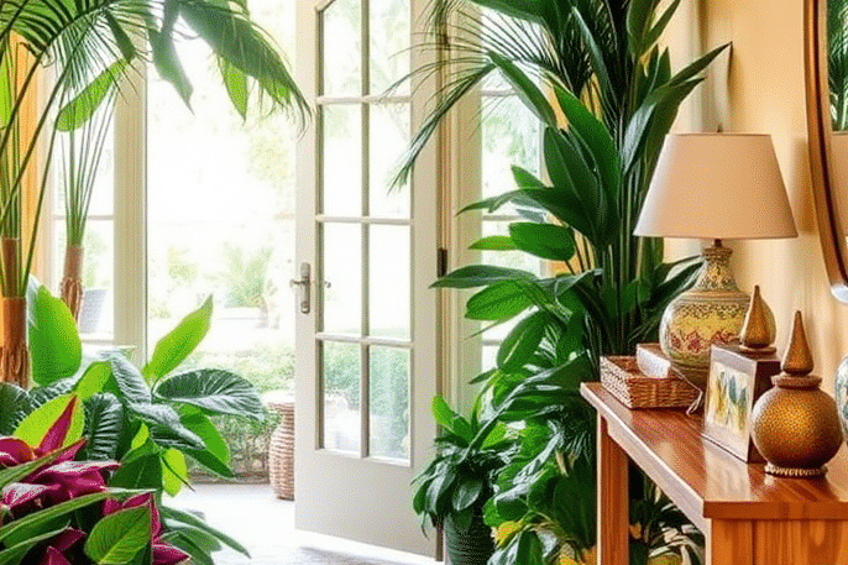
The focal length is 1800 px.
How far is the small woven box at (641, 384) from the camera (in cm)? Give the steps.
Opposite edges: (600, 358), (697, 402)
Real size ~ 19.6 cm
Size in pixels = sqrt((697 - 600)**2 + (402 - 358)**2) = 107 px
Distance from the camera = focal length * real size / size in pixels = 1800 * 19.6 / 107 = 329.7 cm
